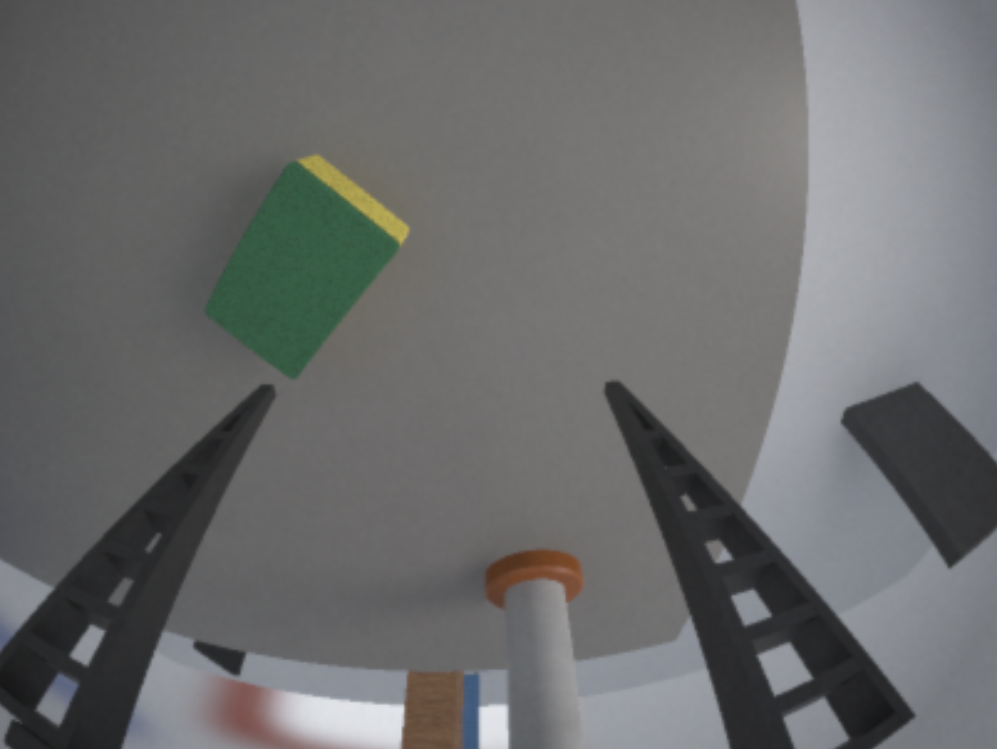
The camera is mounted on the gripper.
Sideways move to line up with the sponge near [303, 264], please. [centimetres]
6 centimetres to the left.
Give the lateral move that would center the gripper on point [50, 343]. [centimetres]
34 centimetres to the left.
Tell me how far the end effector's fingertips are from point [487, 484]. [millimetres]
Around 185 millimetres.
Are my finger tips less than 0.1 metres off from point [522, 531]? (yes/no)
No.
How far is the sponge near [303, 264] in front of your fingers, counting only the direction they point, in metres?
Around 0.07 metres.
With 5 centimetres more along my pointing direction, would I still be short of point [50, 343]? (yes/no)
Yes.
